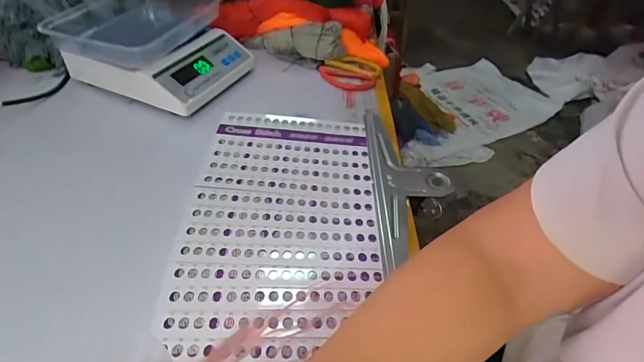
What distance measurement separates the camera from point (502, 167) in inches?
59.04

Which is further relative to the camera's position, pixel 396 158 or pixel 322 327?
pixel 396 158

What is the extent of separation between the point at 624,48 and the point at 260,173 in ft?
6.957

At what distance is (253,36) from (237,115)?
0.243 meters

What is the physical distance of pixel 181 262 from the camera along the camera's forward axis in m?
0.409

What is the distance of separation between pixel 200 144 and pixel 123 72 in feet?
0.492

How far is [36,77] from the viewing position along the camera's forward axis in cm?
66.2

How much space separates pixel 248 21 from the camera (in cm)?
73.7

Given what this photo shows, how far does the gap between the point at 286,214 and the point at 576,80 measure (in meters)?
1.855

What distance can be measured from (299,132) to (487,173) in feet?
3.647

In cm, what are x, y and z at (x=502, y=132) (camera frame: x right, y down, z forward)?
(72.8, -19.5, 160.5)

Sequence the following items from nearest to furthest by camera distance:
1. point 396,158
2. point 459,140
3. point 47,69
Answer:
point 396,158 < point 47,69 < point 459,140

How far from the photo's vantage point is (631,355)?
0.717ft

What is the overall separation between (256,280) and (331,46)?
466 millimetres

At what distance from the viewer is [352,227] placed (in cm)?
45.7

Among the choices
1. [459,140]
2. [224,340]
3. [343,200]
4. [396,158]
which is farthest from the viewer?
[459,140]

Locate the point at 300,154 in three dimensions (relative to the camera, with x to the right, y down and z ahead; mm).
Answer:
(-29, -36, 545)

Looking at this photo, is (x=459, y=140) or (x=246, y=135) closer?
(x=246, y=135)

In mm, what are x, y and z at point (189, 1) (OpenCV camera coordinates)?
(-238, -322, 713)

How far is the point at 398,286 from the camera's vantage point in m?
0.297

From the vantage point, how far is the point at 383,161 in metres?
0.542

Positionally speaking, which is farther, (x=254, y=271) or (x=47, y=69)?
(x=47, y=69)

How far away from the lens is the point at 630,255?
0.221 metres
